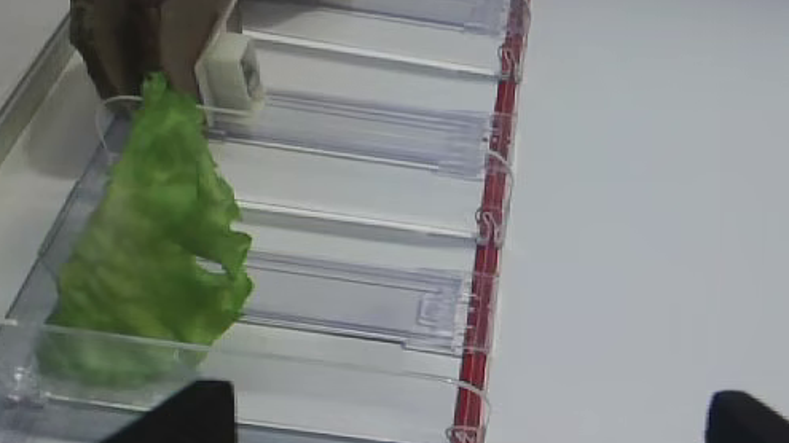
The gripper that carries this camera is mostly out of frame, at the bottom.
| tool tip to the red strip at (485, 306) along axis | 8.0 in |
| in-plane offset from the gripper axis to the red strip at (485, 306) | 0.1 in to the right, then 2.9 in down |
